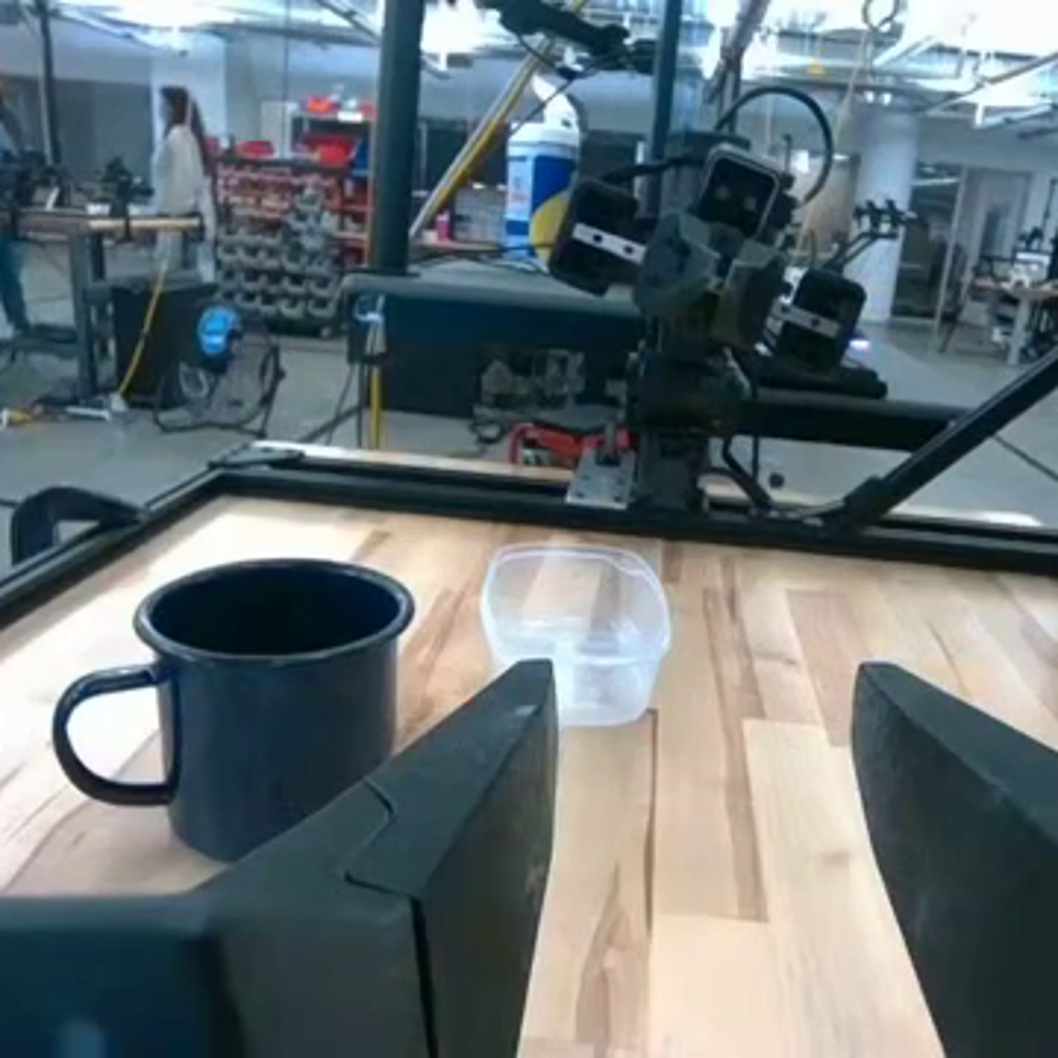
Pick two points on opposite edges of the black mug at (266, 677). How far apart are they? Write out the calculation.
True size ≈ 13.0 cm
Endpoints: (102, 799), (398, 581)
Apparent size = √((398 - 102)² + (799 - 581)²) = 368 px
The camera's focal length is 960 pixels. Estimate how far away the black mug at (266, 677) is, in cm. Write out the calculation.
Depth = focal length · true size / apparent size = 960 · 13.0 / 368 = 33.9 cm
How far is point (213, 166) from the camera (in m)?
3.70
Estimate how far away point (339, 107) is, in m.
3.87
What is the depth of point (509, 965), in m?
0.08
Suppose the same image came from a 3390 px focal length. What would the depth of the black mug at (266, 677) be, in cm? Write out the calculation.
Depth = focal length · true size / apparent size = 3390 · 13.0 / 368 = 119.8 cm
